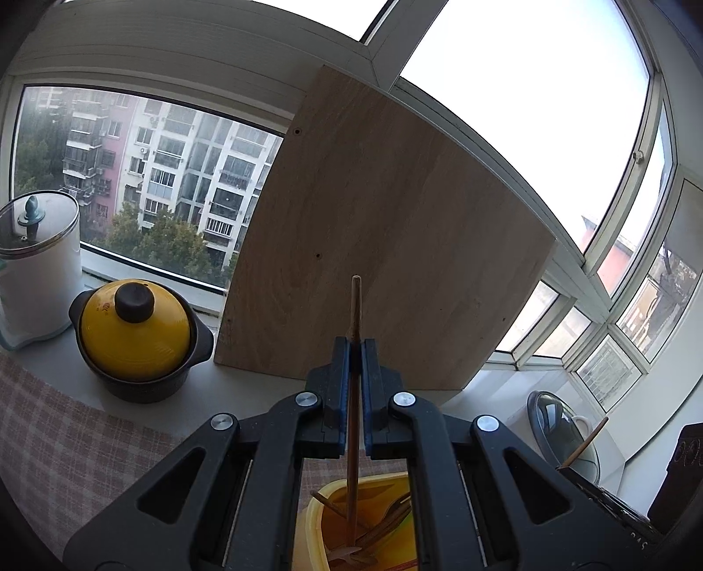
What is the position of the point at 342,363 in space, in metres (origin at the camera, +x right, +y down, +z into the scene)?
(-0.004, 0.032, 0.098)

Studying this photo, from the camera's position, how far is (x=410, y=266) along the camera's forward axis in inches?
14.33

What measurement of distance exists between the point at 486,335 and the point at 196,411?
527mm

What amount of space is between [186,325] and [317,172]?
23.5cm

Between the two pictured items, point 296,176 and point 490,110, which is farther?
point 490,110

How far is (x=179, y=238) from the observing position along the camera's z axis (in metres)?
0.380

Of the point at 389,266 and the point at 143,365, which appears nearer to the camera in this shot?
the point at 143,365

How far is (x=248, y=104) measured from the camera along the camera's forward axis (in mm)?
248

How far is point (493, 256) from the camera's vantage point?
1.325ft

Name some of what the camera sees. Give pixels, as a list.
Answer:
- yellow holder [317, 523]

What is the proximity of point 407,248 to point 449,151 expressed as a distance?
140 millimetres

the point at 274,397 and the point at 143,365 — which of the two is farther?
the point at 274,397

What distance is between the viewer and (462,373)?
0.542 meters

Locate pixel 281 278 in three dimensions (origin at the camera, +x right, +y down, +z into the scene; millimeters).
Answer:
(-84, 0, 318)

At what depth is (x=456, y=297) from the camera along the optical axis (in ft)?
1.374

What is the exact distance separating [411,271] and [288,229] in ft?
0.574

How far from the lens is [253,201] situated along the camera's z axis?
382mm

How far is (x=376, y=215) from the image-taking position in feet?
1.035
